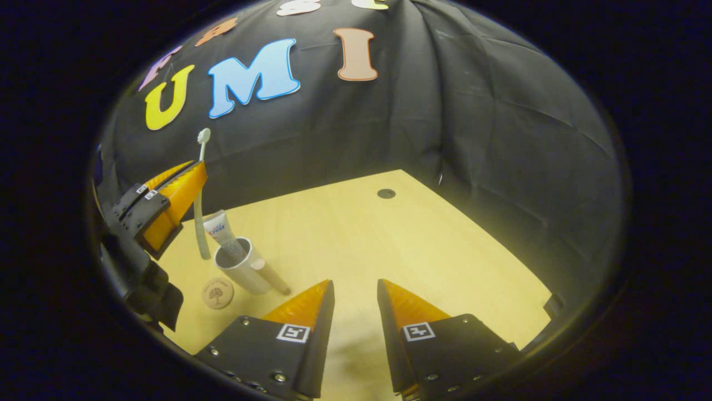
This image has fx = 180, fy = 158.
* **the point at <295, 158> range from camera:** 59.0 cm
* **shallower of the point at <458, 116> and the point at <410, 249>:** The point at <410, 249>
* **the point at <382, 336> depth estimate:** 19.6 cm
